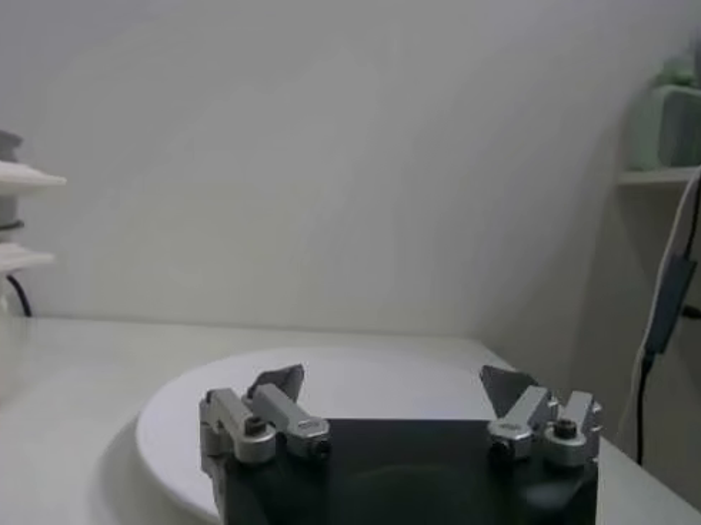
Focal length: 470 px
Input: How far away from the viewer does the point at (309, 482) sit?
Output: The point at (309, 482) sits about 127 millimeters away.
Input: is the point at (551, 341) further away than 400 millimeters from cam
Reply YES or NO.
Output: YES.
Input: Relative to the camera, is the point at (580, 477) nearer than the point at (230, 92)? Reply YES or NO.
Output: YES.
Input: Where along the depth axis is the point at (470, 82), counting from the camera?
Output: Somewhere near 688 millimeters.
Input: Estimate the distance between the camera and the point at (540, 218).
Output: The depth is 733 millimeters.
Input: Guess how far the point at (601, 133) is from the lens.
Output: Somewhere near 727 millimeters.
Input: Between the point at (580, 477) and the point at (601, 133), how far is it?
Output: Somewhere around 734 millimeters.
